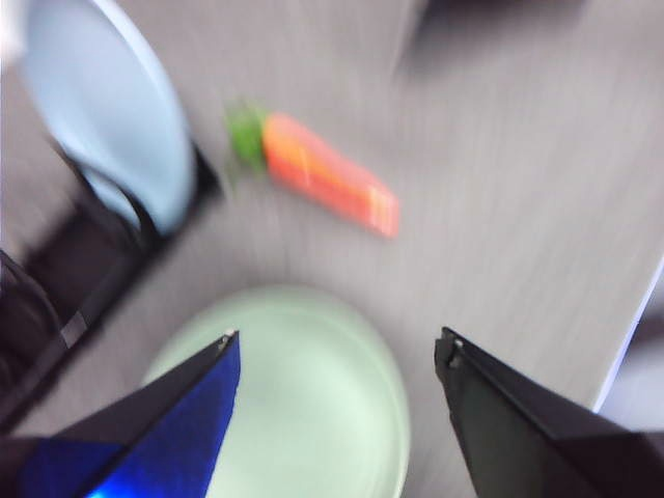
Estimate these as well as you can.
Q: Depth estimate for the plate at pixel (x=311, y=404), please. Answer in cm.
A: 35.0 cm
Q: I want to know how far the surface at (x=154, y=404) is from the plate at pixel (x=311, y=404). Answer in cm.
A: 27.6 cm
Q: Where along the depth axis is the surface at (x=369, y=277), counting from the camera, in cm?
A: 40.0 cm
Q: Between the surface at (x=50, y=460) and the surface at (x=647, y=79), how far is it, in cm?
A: 53.5 cm
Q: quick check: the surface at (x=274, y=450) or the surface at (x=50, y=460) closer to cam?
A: the surface at (x=50, y=460)
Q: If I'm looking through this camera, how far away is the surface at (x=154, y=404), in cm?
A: 8.9 cm
